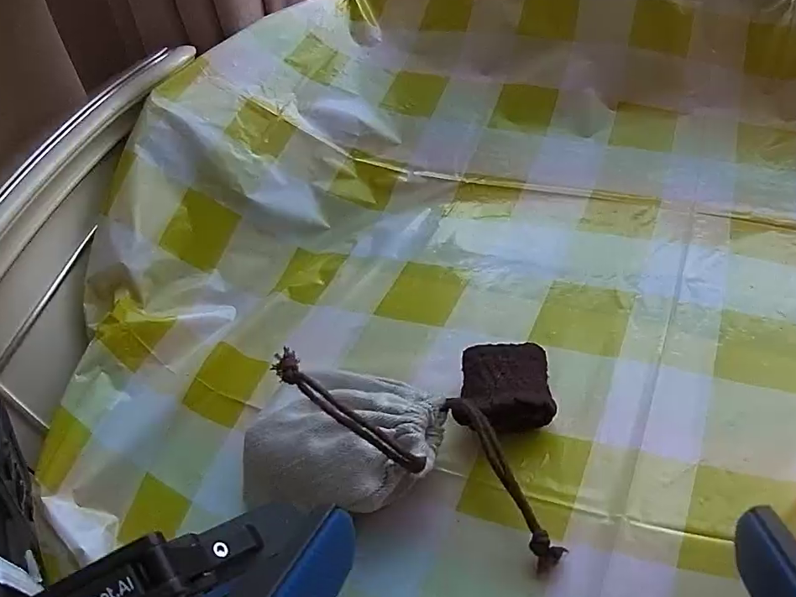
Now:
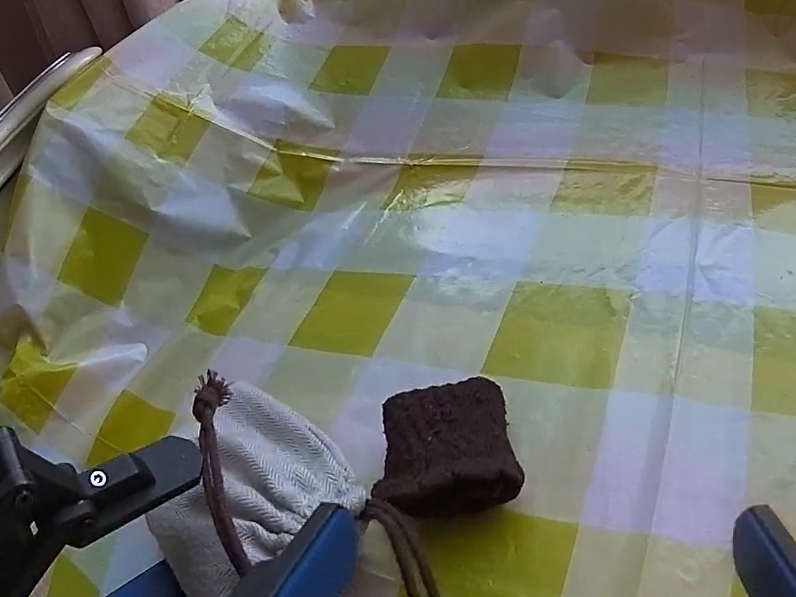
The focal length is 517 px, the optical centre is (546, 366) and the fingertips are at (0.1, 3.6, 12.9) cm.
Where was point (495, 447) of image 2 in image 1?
[541, 387]
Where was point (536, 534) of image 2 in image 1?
[564, 447]
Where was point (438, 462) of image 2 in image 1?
[504, 391]
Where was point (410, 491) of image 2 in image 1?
[484, 407]
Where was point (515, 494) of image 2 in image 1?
[549, 420]
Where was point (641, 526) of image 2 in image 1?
[634, 445]
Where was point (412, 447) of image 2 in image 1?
[485, 380]
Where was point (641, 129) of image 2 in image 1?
[651, 170]
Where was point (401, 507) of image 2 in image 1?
[482, 413]
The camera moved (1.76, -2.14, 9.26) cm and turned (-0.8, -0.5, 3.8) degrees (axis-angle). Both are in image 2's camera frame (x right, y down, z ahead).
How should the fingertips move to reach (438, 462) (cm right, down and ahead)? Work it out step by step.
Match in image 1: (504, 391)
Lens distortion: small
With the camera's turn undone = (504, 391) rotated by (0.8, 0.5, -3.8) degrees = (510, 386)
Disparity in y = 386 - 462 = -76 px
Pixels from centre = 386 - 366 = 20 px
Depth = (focal length * move down - pixels from centre * move ahead) / disparity = (517 * (-2.14) - 20 * 9.26) / (-76) = (-1106.38 - 185.2) / (-76) = -1291.58 / (-76) = 17.0 cm
Right of the camera = (x - centre x) * depth / focal length = (438 - 546) * 17.0 / 517 = -3.6 cm
Down from the camera = (y - centre y) * depth / focal length = (462 - 366) * 17.0 / 517 = 3.2 cm
From the fingertips = (right, down, depth) - fingertips = (-3.6, 3.2, 17.0) - (0.1, 3.6, 12.9) = (-3.7, -0.4, 4.1) cm
Is that point where the fingertips would close? no
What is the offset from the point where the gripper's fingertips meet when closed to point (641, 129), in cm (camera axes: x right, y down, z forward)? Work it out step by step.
Match in image 1: (651, 170)
Lens distortion: too large to triangulate
Depth ≈ 30.8 cm
Right of the camera ≈ 6.2 cm
Down from the camera ≈ -15.5 cm
From the fingertips = (right, down, depth) - fingertips = (6.2, -15.5, 30.8) - (0.1, 3.6, 12.9) = (6.1, -19.1, 17.9) cm
Is that point where the fingertips would close? no
